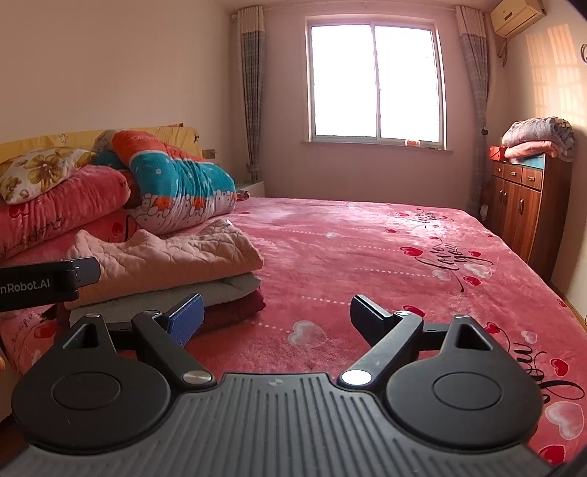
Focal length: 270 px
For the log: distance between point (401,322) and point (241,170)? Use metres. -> 2.68 m
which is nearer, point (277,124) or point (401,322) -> point (401,322)
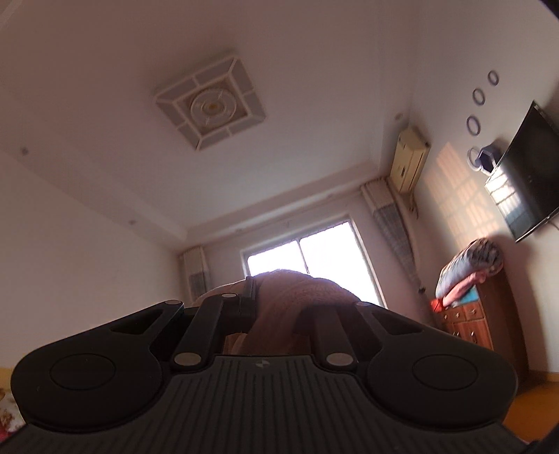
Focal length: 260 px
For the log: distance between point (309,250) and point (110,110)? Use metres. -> 2.37 m
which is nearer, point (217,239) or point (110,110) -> point (110,110)
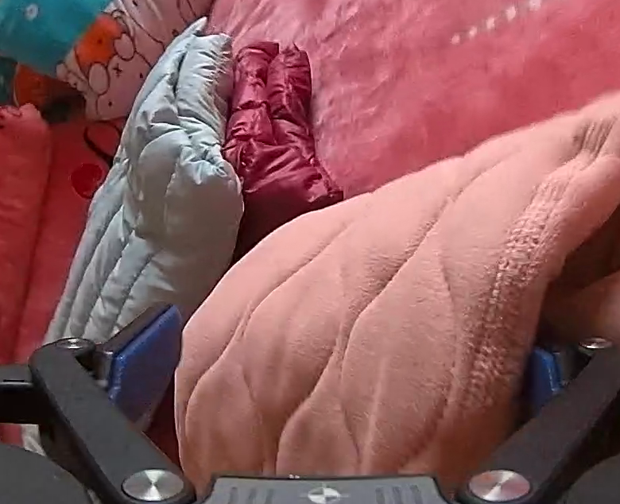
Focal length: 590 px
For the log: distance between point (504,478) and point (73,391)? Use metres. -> 0.06 m
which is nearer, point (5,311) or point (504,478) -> point (504,478)
